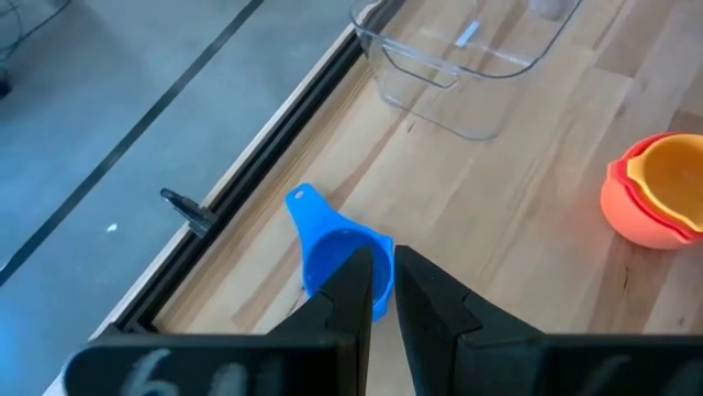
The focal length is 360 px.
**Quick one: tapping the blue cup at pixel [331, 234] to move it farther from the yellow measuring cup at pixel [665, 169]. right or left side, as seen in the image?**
right

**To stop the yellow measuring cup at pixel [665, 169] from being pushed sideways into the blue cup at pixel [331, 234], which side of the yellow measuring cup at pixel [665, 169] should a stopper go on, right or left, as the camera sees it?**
left

